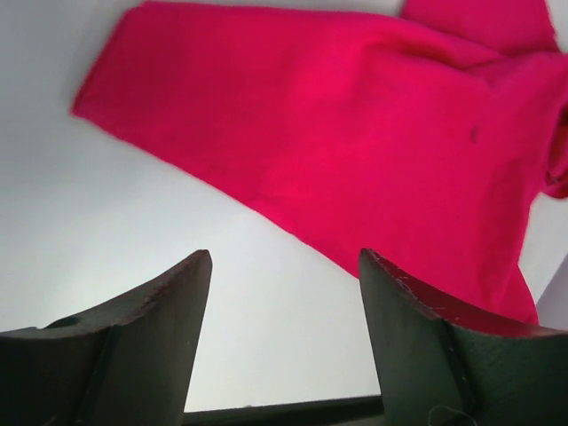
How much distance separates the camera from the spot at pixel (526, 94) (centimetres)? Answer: Somewhere near 33.5 centimetres.
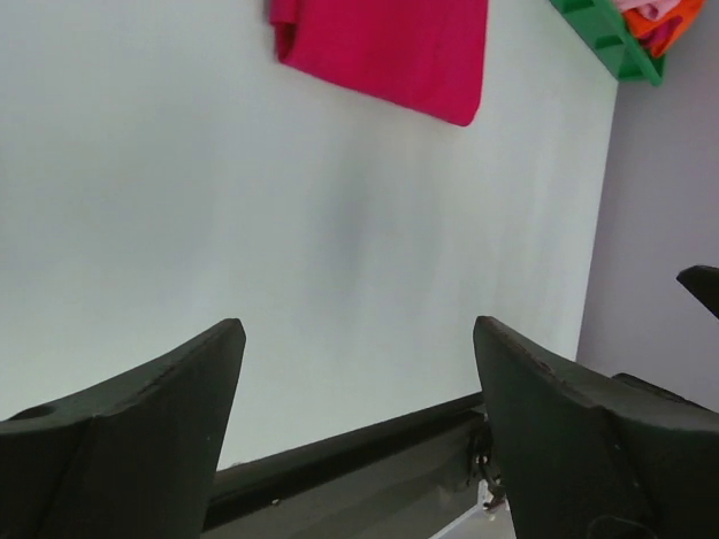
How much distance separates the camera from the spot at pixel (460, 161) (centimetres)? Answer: Somewhere near 43.6 centimetres.
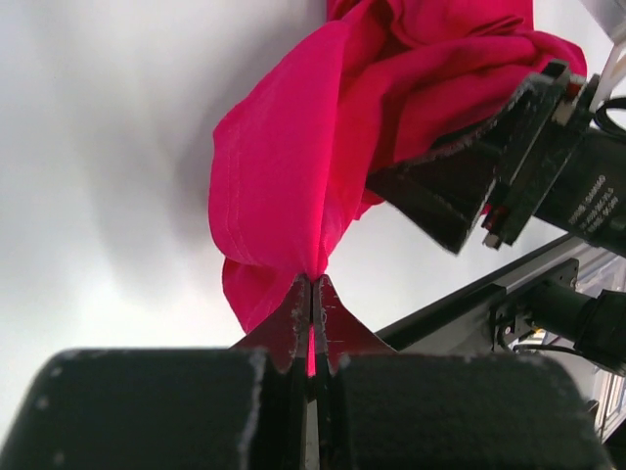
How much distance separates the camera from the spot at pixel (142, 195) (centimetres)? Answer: Somewhere near 23.0 centimetres.
